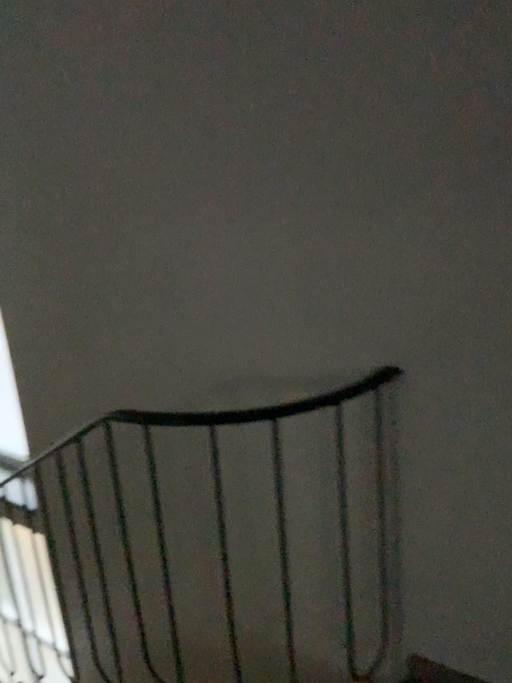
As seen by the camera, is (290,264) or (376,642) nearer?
(290,264)

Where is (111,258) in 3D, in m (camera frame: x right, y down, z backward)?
(-0.48, -0.27, -2.01)

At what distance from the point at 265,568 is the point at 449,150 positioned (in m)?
1.39

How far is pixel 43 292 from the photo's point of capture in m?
2.29

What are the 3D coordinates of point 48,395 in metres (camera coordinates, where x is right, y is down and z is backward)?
(-0.82, 0.21, -2.42)

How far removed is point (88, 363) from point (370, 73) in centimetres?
142

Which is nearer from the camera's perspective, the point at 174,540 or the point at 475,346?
the point at 475,346

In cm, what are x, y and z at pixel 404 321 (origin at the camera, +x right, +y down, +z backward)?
(36, -5, -147)

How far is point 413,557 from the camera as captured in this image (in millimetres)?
1644

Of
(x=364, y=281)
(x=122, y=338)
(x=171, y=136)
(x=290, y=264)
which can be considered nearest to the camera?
(x=364, y=281)

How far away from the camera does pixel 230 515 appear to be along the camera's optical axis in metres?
2.00

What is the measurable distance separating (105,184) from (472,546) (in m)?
1.49

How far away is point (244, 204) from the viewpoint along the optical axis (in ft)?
5.39

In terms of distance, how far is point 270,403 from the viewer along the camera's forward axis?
1786mm

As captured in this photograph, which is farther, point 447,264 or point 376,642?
point 376,642

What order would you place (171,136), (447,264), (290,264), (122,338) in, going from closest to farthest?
(447,264), (290,264), (171,136), (122,338)

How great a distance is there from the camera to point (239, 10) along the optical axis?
1.49 metres

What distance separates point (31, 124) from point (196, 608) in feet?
5.89

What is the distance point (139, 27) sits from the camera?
1677 mm

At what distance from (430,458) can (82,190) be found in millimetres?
1361

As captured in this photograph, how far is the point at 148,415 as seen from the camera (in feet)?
6.83

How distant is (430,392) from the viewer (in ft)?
4.86

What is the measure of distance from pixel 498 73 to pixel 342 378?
0.80 m
